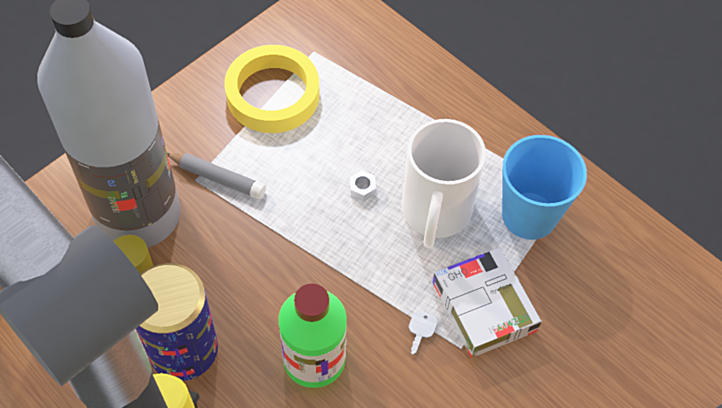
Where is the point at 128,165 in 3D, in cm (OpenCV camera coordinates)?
(-20.5, -3.4, 89.7)

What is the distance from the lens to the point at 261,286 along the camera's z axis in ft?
3.30

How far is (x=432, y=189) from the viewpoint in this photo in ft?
3.14

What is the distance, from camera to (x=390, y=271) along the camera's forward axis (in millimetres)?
1014

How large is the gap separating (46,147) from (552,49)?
3.409 ft

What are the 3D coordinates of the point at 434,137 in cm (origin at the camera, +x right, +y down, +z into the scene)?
(7.3, -6.6, 100.2)

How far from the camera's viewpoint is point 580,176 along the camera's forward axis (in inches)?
38.68

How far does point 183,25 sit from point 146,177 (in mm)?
1258

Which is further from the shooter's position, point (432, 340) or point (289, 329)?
point (432, 340)

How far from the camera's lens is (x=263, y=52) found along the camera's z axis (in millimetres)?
1122

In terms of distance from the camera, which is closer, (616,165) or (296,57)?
(296,57)

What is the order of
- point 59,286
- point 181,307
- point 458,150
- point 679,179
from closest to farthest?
point 59,286, point 181,307, point 458,150, point 679,179

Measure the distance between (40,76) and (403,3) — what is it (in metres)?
1.42

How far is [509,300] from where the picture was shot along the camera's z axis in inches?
38.30

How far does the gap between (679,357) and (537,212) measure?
0.20 m

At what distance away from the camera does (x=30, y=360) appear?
3.150 ft

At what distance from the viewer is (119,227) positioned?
0.98 m
